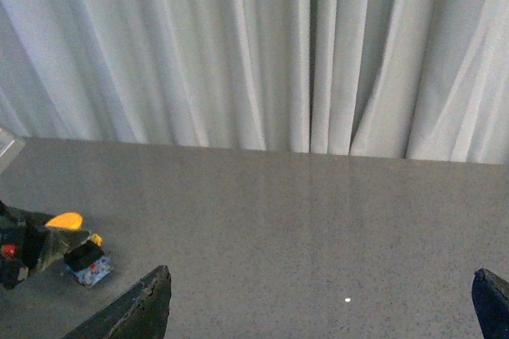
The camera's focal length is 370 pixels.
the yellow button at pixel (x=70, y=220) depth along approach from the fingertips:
23.5 cm
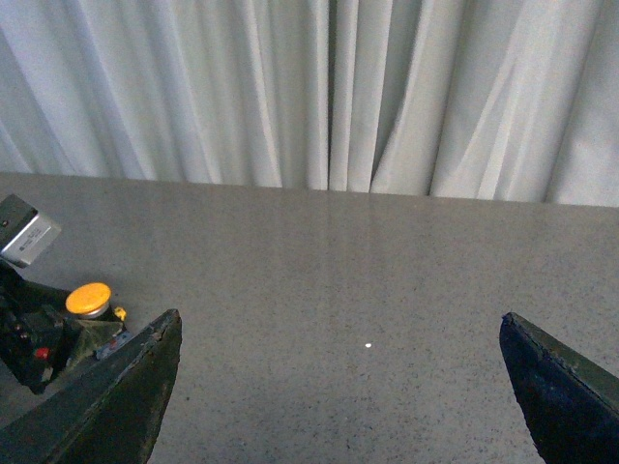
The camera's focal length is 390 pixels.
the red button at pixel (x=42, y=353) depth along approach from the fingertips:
13.9 cm
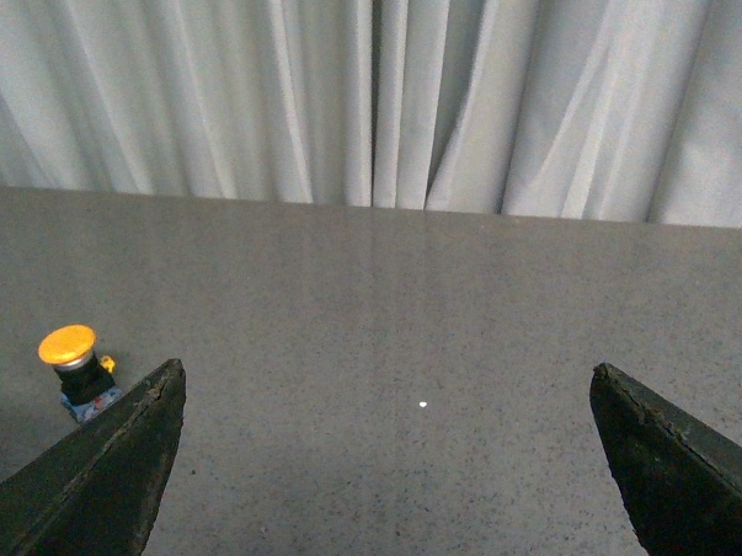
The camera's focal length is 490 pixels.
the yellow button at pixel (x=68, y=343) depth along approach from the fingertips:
19.8 cm
